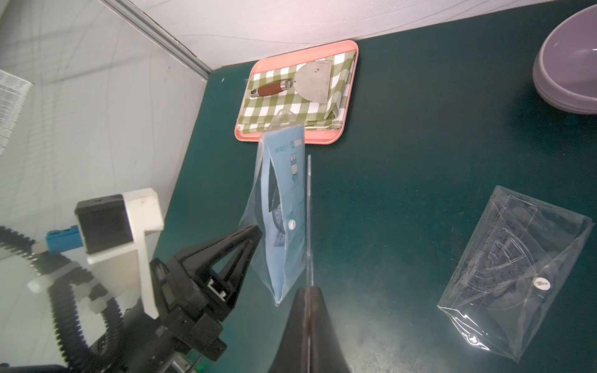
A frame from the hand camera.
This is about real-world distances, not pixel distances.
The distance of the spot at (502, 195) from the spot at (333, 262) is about 257 millimetres.
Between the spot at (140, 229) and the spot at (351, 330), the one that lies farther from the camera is the spot at (351, 330).
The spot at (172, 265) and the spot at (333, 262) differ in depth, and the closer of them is the spot at (172, 265).
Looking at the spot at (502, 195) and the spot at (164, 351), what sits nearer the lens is the spot at (164, 351).
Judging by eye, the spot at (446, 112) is 339 millimetres from the camera.
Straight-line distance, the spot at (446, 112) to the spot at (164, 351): 446 millimetres.
